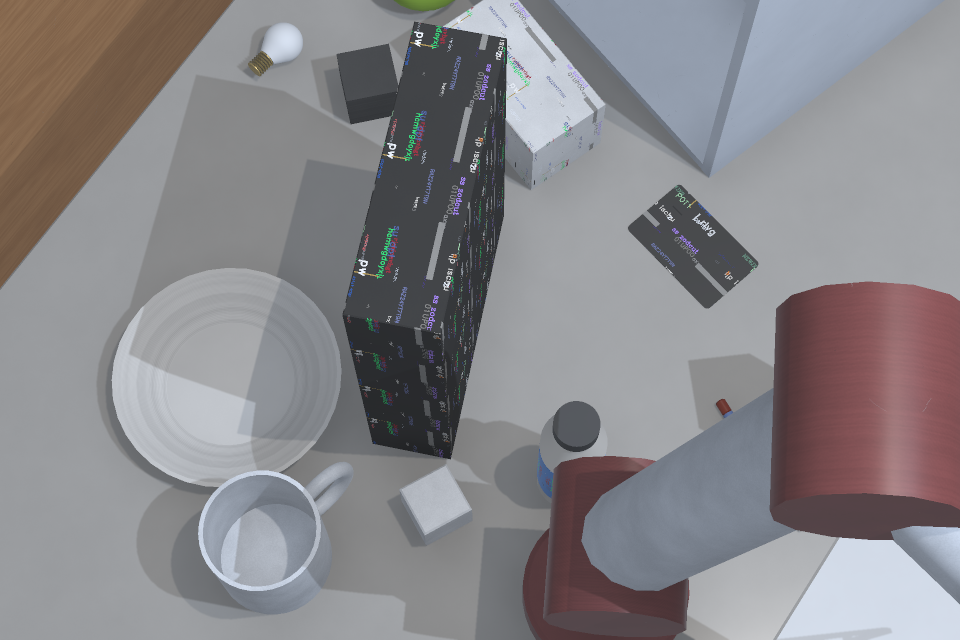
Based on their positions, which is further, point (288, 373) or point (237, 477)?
point (288, 373)

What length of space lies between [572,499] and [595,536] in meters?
0.043

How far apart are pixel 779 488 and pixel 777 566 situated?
498 mm

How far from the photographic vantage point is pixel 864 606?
2.109 meters

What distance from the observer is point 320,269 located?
4.345 ft

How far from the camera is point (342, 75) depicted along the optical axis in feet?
4.369

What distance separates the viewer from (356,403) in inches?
50.81

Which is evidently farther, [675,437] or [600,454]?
[675,437]

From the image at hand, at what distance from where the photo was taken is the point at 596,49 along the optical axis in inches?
54.16

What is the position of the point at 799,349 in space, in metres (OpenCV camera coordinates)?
(0.137, 0.013, 0.777)

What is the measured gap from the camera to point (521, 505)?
126.6cm

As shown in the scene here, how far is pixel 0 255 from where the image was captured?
1667mm

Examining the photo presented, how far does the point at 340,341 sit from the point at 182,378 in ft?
0.380

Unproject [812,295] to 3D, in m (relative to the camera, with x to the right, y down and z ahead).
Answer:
(0.143, -0.011, 0.779)

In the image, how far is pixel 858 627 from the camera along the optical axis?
210.1cm

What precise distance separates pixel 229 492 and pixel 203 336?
5.99 inches

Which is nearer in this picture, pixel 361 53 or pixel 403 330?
pixel 403 330
